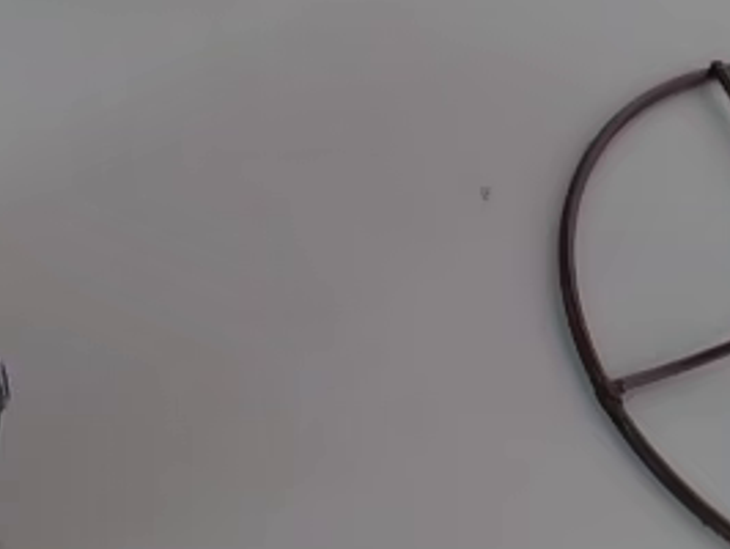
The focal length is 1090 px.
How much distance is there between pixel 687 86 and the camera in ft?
0.96

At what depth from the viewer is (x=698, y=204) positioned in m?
0.27

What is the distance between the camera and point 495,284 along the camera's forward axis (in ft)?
0.82

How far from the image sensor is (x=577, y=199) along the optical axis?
0.860 ft

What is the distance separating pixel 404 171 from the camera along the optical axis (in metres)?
0.26

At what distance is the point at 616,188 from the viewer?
0.27 metres

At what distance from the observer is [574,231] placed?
0.845ft

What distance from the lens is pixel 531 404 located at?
0.771 ft
